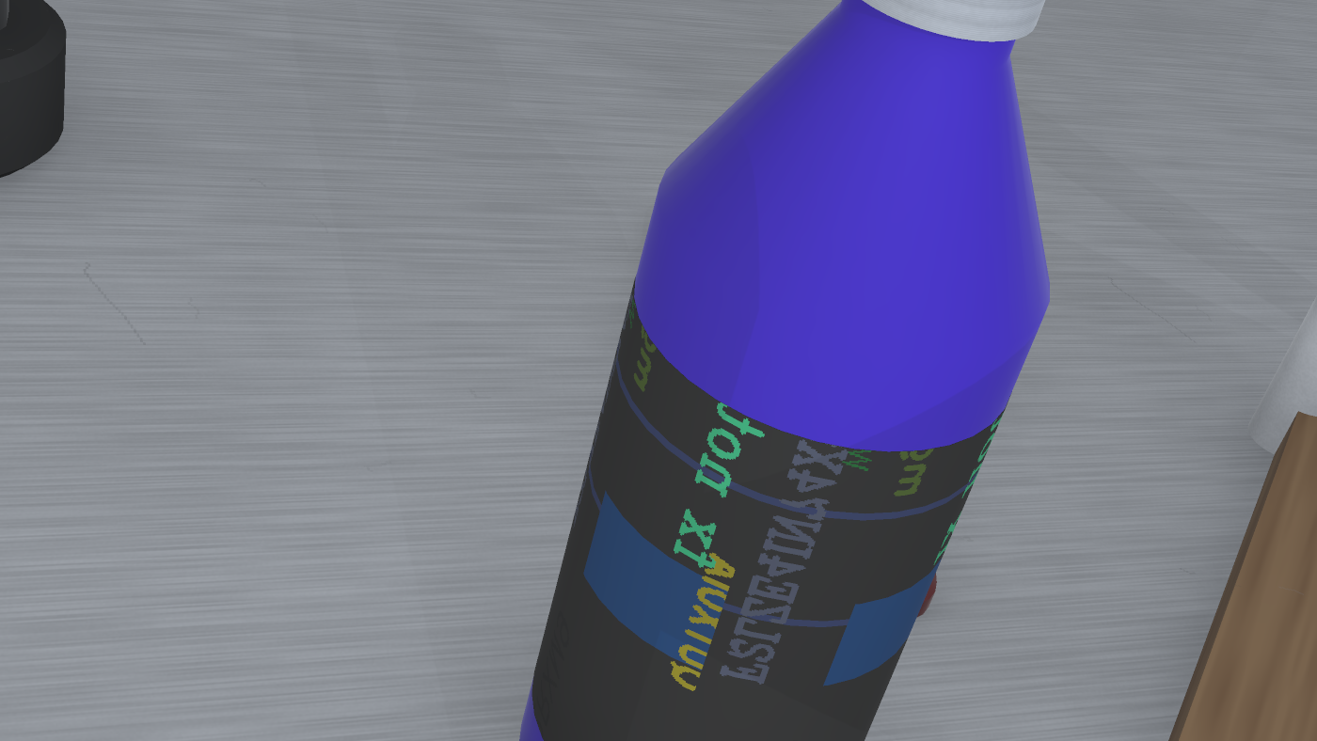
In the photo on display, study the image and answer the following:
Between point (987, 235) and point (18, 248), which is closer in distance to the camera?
point (987, 235)

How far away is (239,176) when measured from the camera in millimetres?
488

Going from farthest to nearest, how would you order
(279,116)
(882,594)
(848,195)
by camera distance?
(279,116) → (882,594) → (848,195)

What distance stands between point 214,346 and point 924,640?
0.183 m

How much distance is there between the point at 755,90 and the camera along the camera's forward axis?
0.871ft

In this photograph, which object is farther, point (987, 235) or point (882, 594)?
point (882, 594)

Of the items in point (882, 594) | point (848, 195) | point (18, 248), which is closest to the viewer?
point (848, 195)

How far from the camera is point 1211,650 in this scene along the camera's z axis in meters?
0.391

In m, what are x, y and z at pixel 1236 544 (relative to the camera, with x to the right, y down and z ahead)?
(0.150, 0.045, 0.452)

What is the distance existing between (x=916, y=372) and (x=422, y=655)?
0.478 feet

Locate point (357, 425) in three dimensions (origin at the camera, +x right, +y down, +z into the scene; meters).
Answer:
(-0.071, 0.013, 0.412)

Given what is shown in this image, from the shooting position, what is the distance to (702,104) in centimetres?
58.8

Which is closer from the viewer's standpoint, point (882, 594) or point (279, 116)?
point (882, 594)

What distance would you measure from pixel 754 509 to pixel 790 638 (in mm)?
28

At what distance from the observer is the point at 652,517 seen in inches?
11.12

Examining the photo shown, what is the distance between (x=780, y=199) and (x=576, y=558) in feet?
0.280

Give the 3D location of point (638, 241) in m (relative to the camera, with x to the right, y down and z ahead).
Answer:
(-0.006, -0.038, 0.508)

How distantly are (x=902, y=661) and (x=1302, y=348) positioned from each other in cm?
16.6

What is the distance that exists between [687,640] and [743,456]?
4.0cm

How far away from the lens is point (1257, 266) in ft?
1.911

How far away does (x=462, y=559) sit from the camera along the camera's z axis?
0.383 m

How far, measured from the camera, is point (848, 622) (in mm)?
286

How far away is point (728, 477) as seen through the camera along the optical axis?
0.884 ft
